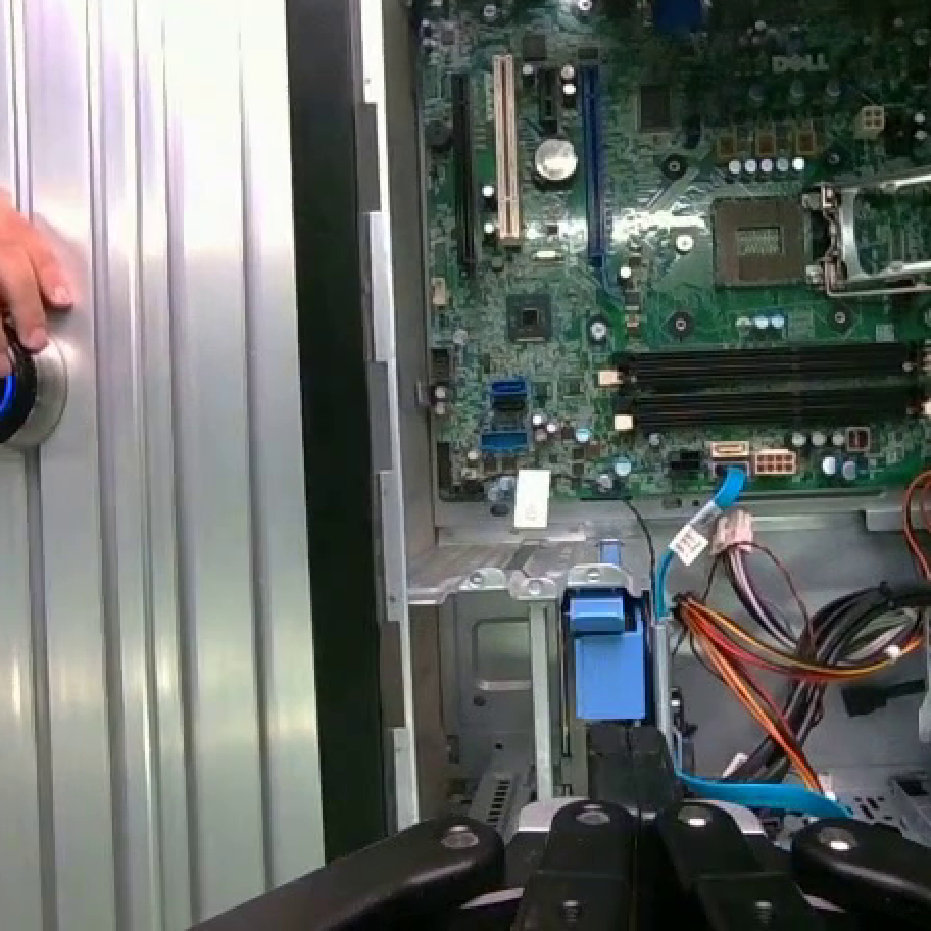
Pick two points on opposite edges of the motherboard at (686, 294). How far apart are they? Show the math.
Real span ≈ 23.0 cm
Edges: (678, 16), (692, 495)
Span in the image = √((692 - 678)² + (495 - 16)²) = 479 px
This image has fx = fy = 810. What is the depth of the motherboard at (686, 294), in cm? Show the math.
Distance = focal length × real span / span in the image = 810 × 23.0 / 479 = 38.9 cm
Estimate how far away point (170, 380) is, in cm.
41.7
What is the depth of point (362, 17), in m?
0.237
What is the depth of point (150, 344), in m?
0.418
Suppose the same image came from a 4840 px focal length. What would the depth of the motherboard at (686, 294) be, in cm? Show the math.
Distance = focal length × real span / span in the image = 4840 × 23.0 / 479 = 232.4 cm
